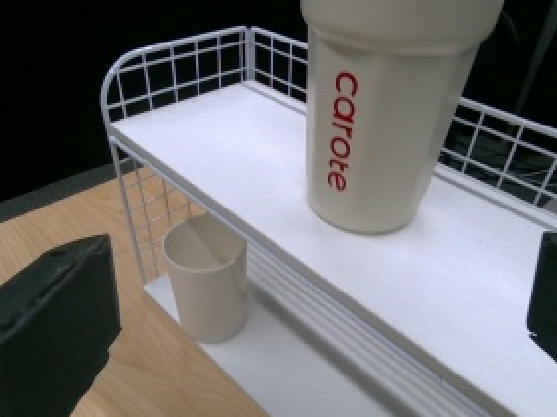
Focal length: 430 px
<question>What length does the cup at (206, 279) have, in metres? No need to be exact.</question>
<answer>0.11 metres.</answer>
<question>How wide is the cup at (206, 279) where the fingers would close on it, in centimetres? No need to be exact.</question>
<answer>6 centimetres.</answer>
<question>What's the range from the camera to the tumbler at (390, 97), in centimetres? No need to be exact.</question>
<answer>19 centimetres.</answer>
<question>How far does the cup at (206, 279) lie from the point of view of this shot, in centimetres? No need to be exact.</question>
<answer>34 centimetres.</answer>
